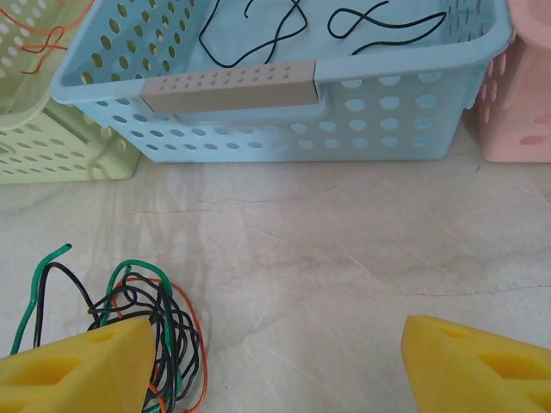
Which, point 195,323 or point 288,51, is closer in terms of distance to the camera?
point 195,323

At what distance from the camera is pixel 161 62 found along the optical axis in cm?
25.2

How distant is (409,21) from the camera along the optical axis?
22.8cm

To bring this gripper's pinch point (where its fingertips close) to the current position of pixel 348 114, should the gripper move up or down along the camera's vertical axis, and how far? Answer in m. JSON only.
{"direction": "up", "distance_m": 0.077}

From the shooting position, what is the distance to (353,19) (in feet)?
0.807

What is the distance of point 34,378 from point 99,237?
0.180 m

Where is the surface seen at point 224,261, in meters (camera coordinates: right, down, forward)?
(-0.028, 0.031, 0.198)

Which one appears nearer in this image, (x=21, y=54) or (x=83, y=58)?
(x=83, y=58)

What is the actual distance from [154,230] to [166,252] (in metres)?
0.020

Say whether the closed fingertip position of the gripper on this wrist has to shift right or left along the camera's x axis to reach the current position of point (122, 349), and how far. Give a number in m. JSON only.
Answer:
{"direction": "left", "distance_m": 0.036}

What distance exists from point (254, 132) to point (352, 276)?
0.091 m

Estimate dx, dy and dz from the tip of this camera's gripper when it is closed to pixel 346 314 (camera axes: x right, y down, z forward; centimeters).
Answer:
(3.5, 1.7, 7.3)

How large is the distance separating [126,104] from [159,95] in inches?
1.49

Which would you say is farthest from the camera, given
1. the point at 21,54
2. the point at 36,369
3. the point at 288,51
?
the point at 21,54

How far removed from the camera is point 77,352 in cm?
7.2

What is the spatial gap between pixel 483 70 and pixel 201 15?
257 millimetres

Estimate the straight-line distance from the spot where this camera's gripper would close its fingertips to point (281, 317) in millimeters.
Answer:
84

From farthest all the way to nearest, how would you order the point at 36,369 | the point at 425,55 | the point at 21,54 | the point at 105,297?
the point at 21,54
the point at 105,297
the point at 425,55
the point at 36,369

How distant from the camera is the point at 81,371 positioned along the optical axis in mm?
65

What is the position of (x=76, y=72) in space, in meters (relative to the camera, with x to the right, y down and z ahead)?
(-0.108, -0.075, 0.186)

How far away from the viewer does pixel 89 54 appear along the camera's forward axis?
0.194 m

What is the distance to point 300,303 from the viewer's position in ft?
0.572

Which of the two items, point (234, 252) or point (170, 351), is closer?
point (170, 351)

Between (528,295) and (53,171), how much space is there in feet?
0.981

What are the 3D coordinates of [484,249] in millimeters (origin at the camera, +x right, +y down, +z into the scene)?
(101, 20, 159)

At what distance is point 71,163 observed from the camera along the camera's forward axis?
0.232 meters

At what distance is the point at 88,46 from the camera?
0.635ft
